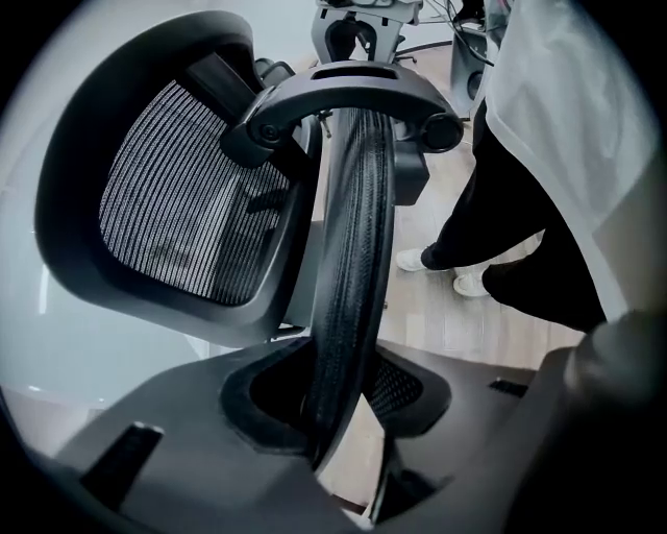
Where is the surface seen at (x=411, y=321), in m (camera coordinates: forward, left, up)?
(0.725, -0.389, -0.285)

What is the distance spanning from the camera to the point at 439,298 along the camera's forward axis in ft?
2.245

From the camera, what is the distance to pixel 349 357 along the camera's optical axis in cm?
8.0

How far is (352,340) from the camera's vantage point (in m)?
0.081

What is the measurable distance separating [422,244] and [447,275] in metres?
0.212

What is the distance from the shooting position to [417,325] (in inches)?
27.75

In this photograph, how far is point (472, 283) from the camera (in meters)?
0.608

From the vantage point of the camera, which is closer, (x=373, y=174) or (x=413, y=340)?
(x=373, y=174)

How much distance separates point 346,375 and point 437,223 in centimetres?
93.4

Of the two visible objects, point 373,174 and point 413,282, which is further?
point 413,282

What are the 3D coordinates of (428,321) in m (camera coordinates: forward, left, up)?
(0.681, -0.465, -0.277)

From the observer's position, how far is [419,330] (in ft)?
2.277

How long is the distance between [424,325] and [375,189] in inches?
31.97

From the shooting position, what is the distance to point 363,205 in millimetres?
85

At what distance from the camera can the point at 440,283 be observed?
0.699 metres

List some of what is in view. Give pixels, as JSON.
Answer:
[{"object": "mesh headrest", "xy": [188, 210]}]

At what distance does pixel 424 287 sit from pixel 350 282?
2.625 ft

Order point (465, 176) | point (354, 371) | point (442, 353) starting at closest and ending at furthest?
point (354, 371), point (442, 353), point (465, 176)
